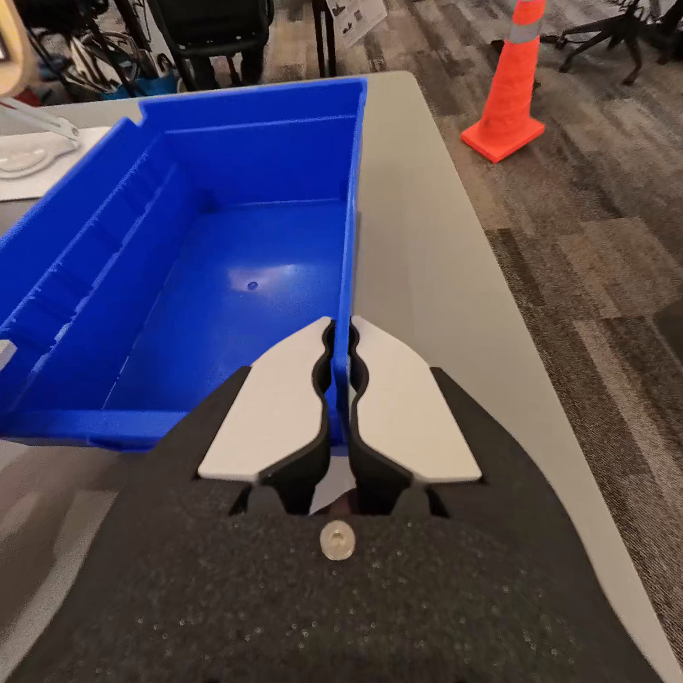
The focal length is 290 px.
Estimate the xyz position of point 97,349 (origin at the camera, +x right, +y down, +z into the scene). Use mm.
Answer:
(-183, 6, 215)

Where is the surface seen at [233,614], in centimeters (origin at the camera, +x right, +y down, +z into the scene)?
(-1.6, 3.9, 4.1)

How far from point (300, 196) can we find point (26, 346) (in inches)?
10.60

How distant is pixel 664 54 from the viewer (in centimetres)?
188.3

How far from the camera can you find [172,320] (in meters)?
0.257

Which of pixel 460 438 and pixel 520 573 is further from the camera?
pixel 460 438

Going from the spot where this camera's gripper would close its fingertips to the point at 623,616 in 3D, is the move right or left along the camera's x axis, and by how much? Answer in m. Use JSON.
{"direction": "right", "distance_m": 0.151}

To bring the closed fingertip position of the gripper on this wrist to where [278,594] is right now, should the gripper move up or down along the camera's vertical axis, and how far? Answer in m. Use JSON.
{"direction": "down", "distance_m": 0.048}

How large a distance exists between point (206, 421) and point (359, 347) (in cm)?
5.4

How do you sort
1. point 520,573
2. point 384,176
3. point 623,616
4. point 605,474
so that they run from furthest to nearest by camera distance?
1. point 605,474
2. point 384,176
3. point 623,616
4. point 520,573

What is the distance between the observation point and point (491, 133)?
4.831 ft

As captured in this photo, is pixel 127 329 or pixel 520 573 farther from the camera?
pixel 127 329

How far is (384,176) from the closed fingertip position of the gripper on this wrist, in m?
0.292

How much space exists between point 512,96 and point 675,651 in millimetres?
1939

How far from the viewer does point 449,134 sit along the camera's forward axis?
1643 millimetres

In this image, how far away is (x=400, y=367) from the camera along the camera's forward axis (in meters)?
0.095

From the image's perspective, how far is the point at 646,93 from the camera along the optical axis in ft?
5.652

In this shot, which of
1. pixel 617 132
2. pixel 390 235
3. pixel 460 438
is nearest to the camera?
pixel 460 438

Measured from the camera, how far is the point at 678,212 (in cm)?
124.7

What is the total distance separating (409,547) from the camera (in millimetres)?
48

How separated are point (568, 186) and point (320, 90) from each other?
1.666m

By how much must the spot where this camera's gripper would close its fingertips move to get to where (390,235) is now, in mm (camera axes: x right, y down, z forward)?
(53, -103, 161)

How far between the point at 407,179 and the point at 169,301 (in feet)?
0.987

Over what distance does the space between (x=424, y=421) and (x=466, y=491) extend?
1.9 cm

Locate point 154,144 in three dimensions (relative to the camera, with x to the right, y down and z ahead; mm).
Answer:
(-177, -187, 272)

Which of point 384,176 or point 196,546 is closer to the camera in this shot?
point 196,546

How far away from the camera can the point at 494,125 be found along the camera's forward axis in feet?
4.707
